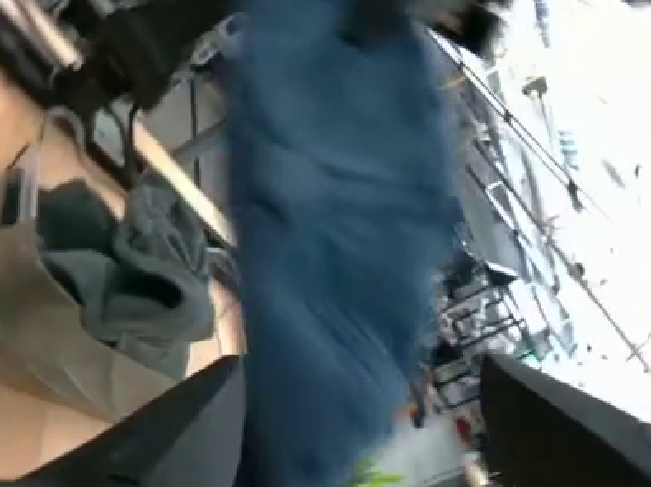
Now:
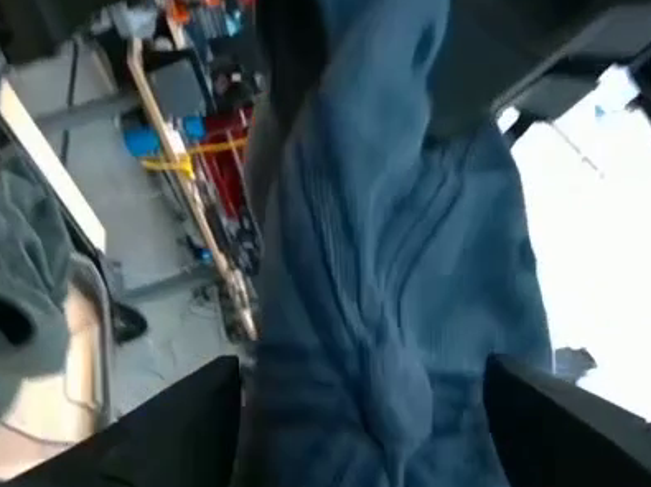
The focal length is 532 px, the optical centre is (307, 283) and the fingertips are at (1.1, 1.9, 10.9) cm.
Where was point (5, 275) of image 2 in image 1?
[157, 259]
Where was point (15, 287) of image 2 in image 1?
[164, 266]
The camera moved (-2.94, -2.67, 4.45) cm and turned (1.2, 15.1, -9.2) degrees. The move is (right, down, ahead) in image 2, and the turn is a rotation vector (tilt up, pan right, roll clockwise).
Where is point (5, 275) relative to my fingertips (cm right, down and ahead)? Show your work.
Same point in image 1: (157, 259)
Lens distortion: small
With the camera's turn undone = (157, 259) rotated by (-1.2, -15.1, 9.2) degrees = (-4, 229)
Disparity in y = 229 − 275 = -46 px
Pixels from centre = 229 − 283 = -54 px
Depth = (focal length × move down − pixels from centre × move ahead) ÷ disparity = (532 × (-2.67) − (-54) × 4.45) ÷ (-46) = (-1420.44 − (-240.3)) ÷ (-46) = -1180.14 ÷ (-46) = 25.7 cm
Right of the camera ≈ -14.8 cm
Down from the camera ≈ -0.4 cm
Offset = (right, down, depth) − fingertips = (-14.8, -0.4, 25.7) − (1.1, 1.9, 10.9) = (-15.9, -2.3, 14.8) cm
Between the fingers? no
